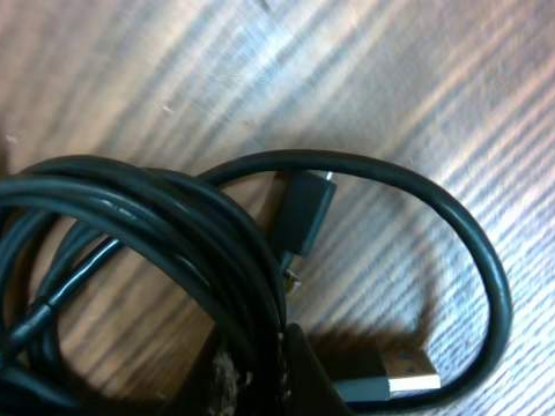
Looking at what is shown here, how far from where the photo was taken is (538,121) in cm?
9.9

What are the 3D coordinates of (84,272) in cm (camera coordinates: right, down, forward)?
(-5.5, 1.8, 10.4)

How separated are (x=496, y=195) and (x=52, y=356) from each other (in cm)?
13.7

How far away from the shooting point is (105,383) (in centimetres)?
11.6

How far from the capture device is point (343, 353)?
0.111 meters

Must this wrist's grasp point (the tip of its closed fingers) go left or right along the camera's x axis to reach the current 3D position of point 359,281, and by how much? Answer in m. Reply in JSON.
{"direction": "right", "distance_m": 0.027}

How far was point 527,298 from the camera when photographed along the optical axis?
10.7cm

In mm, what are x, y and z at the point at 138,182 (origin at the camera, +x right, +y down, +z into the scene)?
(-32, -6, 85)

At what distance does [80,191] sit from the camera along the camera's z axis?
8.4 cm

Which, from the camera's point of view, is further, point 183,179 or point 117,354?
point 117,354

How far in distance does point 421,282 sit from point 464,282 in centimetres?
1.2

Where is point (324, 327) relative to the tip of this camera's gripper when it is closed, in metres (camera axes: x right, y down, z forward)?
(0.018, 0.001, 0.015)

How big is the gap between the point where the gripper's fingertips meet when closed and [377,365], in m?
0.035

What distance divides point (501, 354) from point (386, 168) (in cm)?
6.2

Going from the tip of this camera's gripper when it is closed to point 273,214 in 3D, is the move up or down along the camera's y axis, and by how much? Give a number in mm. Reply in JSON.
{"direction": "up", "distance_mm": 32}

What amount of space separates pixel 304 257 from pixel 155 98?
60 mm

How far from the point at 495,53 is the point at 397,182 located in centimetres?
4.2

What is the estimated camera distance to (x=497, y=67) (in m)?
0.097

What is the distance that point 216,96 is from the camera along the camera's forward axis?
0.101m

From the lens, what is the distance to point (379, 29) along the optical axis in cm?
9.7

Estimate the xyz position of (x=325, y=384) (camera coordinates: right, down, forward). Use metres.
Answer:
(0.008, 0.030, 0.064)

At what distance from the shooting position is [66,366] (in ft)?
0.381

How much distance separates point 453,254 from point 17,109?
129mm
